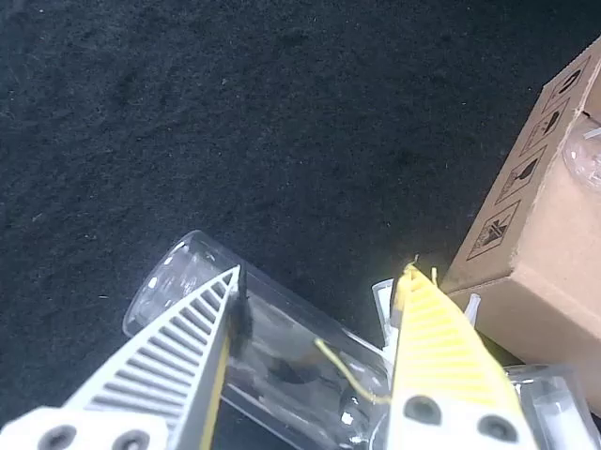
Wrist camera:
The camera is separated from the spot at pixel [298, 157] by 19.7 cm.
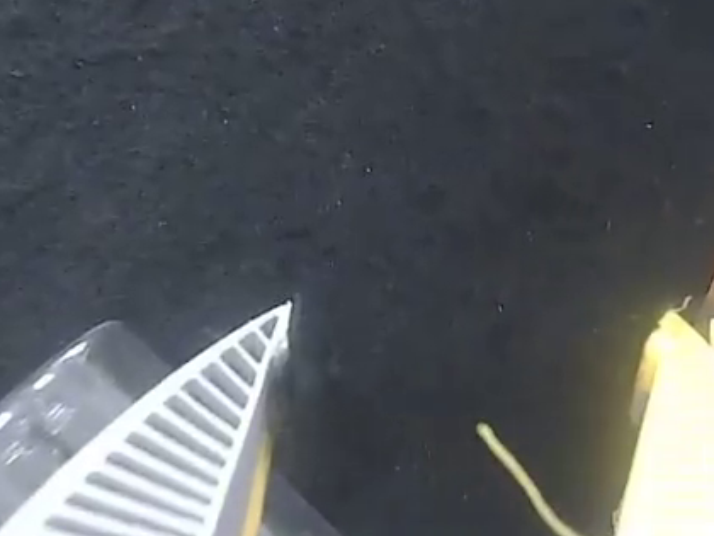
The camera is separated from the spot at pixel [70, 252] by 16.7 cm.
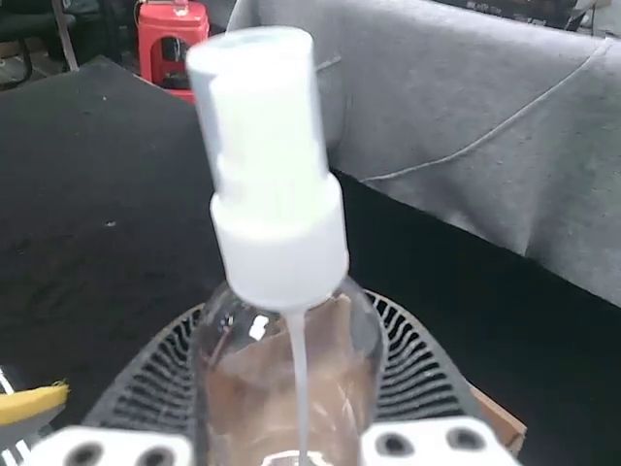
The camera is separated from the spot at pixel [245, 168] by 7.7 cm.
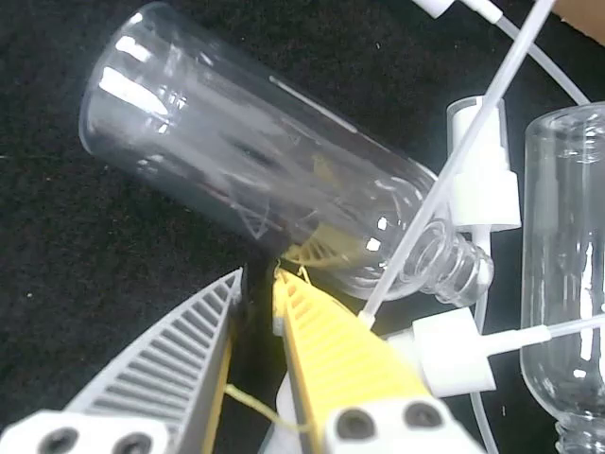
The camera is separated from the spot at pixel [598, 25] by 15.2 cm.
